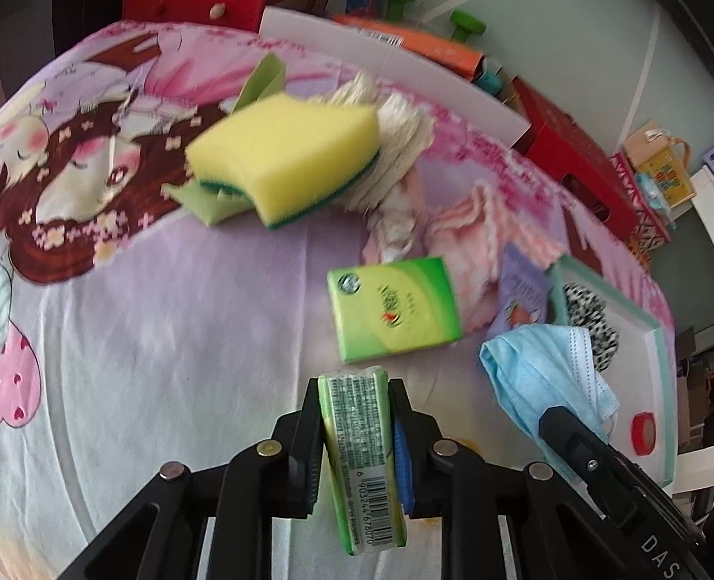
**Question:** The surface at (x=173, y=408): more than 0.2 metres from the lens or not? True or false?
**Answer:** False.

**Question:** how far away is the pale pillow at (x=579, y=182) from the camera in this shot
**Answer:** Not visible.

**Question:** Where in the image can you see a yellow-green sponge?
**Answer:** (x=286, y=158)

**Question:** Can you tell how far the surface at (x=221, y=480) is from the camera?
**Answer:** Approx. 0.068 metres.

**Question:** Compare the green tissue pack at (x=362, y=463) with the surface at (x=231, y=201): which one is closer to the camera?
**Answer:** The green tissue pack at (x=362, y=463).

